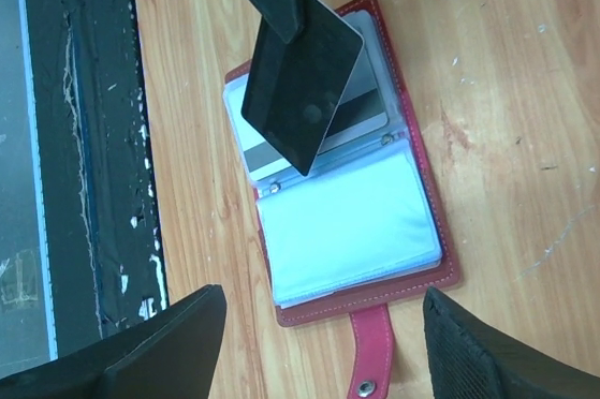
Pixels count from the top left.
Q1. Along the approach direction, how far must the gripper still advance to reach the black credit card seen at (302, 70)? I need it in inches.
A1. 4.3

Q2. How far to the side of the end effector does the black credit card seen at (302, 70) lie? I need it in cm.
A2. left by 1.0

